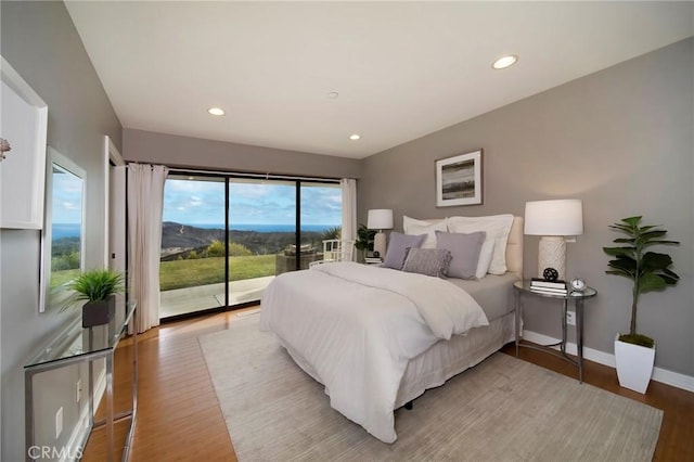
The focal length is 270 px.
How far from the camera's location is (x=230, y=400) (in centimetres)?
196

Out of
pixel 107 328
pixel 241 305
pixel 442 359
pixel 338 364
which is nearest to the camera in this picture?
pixel 107 328

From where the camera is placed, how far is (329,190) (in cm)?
500

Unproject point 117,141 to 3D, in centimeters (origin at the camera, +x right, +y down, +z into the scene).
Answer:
(-250, -98, 292)

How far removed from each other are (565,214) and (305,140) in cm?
313

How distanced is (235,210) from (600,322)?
439 cm

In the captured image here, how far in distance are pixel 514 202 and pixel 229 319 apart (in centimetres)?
383

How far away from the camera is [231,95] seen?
2512mm

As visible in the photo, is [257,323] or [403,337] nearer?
[403,337]

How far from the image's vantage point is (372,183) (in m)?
4.87

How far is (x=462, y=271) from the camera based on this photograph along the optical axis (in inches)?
103

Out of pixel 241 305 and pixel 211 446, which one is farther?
pixel 241 305

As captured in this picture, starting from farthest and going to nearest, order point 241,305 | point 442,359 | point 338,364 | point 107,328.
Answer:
point 241,305
point 442,359
point 338,364
point 107,328

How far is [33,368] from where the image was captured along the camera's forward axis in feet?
3.19

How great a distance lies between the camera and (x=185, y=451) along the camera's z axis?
153cm

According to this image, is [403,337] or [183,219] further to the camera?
[183,219]

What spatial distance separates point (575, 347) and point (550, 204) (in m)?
1.38

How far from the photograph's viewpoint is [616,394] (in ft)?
6.35

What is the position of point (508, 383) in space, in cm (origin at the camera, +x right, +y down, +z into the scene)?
(125, 119, 209)

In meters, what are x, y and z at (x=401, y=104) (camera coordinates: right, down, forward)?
(0.57, -1.32, 2.80)

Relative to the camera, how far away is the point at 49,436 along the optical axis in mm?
1240

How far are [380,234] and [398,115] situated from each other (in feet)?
6.32

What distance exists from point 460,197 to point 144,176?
392cm
